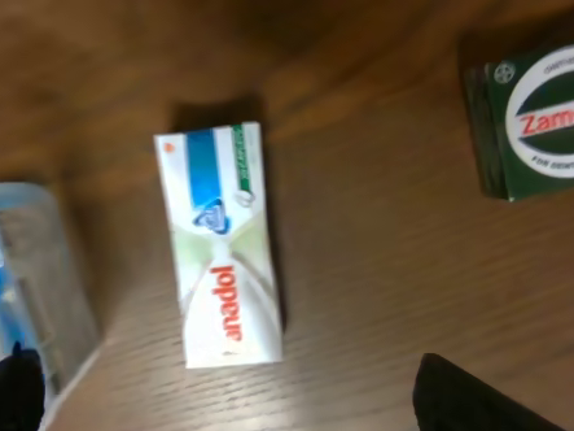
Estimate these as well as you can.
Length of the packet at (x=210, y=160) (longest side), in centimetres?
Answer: 11.8 cm
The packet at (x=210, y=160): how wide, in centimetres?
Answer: 4.7 cm
